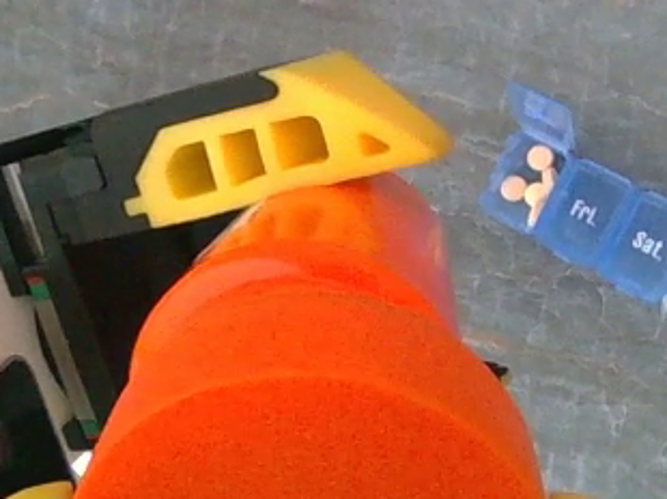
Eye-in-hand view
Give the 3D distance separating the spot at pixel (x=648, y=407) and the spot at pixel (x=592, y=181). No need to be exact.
4 inches
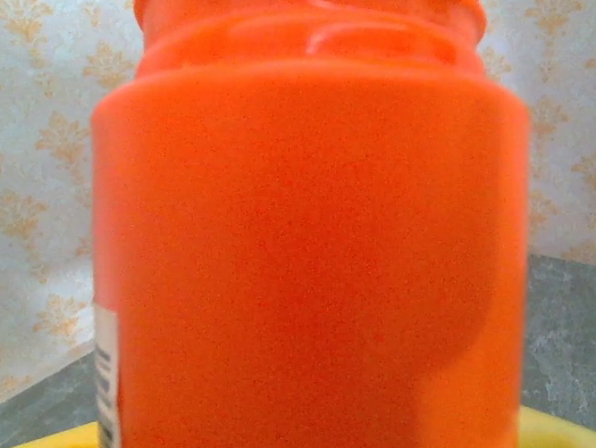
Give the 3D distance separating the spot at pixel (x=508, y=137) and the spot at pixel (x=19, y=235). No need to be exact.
21 inches
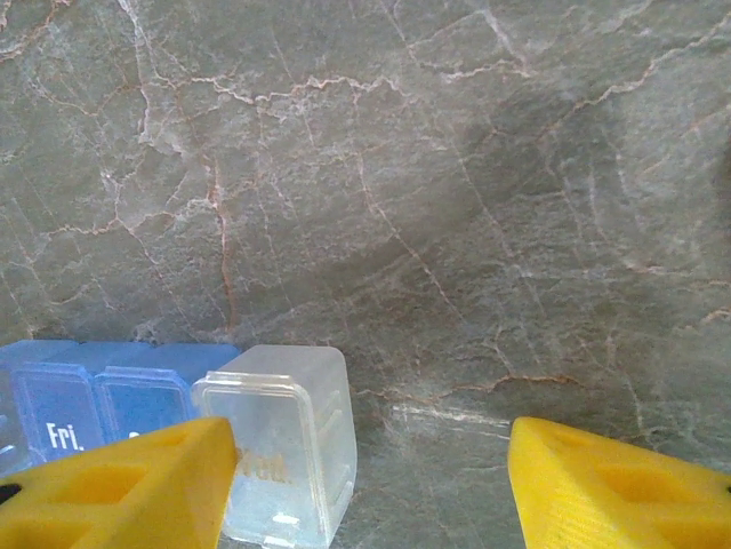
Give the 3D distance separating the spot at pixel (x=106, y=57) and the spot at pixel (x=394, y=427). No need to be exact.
4 inches
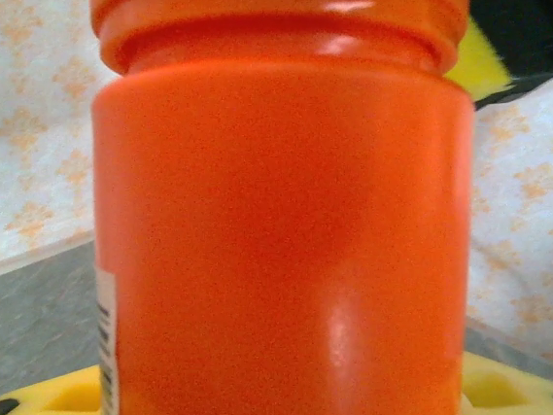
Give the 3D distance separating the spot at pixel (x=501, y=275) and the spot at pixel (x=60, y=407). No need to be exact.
25 inches
